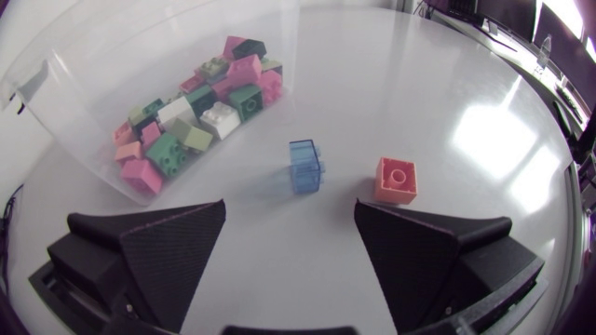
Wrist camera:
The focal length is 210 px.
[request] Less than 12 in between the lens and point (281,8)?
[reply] Yes.
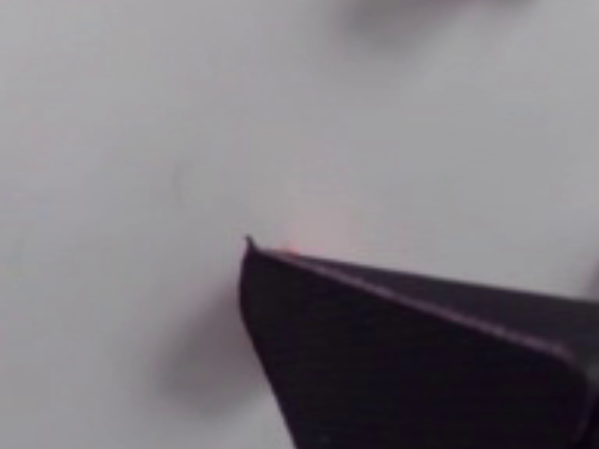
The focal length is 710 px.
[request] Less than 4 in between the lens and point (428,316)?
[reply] Yes.
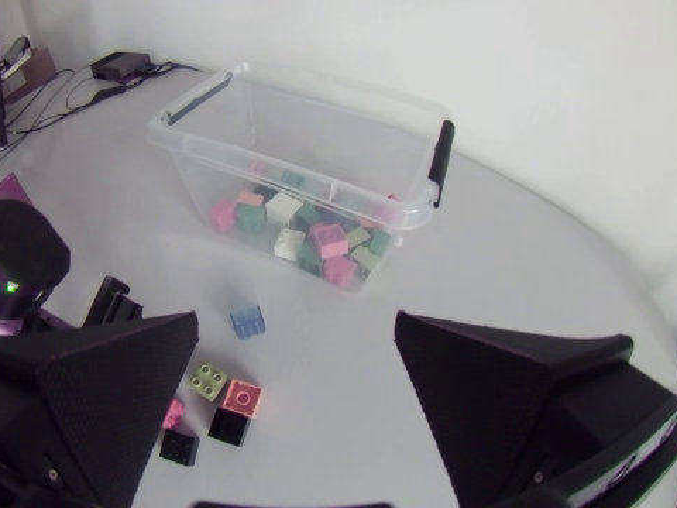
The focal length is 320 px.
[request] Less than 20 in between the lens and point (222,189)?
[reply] Yes.
